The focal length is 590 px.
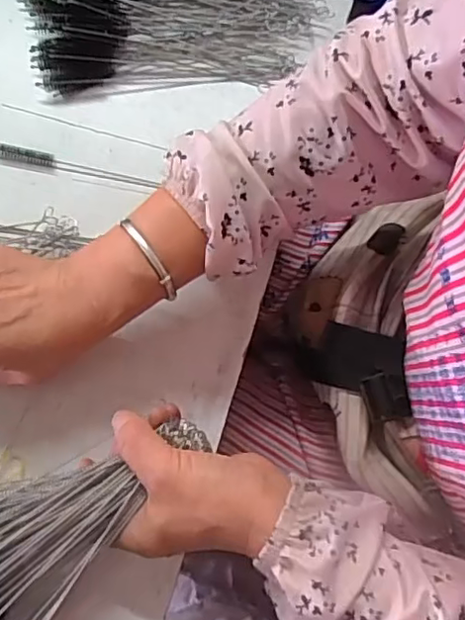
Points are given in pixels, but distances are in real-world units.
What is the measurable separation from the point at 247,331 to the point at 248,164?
0.14m

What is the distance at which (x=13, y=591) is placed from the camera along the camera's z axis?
0.32 metres

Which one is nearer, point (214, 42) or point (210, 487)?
point (210, 487)

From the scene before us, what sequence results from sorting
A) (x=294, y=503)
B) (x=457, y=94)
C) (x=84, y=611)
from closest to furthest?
1. (x=457, y=94)
2. (x=294, y=503)
3. (x=84, y=611)

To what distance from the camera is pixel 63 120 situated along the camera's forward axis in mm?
451

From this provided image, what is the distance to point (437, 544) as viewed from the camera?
1.326ft

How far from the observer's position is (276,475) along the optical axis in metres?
0.34

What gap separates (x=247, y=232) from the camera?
0.33 meters

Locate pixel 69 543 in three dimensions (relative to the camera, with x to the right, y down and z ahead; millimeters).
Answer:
(-93, 131, 335)

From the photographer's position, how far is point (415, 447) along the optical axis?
1.295 ft

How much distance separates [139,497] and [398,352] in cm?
18.9

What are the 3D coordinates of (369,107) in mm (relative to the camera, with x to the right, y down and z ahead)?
(70, -105, 303)

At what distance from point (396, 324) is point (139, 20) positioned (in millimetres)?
309

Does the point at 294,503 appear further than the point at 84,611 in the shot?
No

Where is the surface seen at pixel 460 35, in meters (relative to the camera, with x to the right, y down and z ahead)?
(0.100, -0.122, 0.260)

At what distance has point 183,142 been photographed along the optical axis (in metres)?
0.34

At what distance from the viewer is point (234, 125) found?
330 millimetres

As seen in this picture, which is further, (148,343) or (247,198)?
(148,343)

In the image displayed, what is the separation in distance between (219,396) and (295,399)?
0.295ft

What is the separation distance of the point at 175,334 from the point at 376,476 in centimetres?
16.3

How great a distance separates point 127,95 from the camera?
0.46 m

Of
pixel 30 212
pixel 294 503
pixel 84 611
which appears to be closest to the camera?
pixel 294 503

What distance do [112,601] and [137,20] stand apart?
42.5 centimetres
